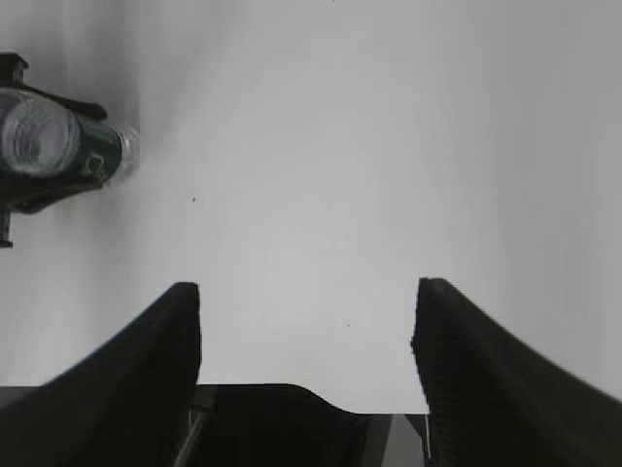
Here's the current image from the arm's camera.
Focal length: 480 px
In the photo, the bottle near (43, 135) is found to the left of the gripper.
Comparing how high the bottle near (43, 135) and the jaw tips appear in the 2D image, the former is higher.
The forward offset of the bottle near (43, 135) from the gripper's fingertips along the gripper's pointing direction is 22 cm.
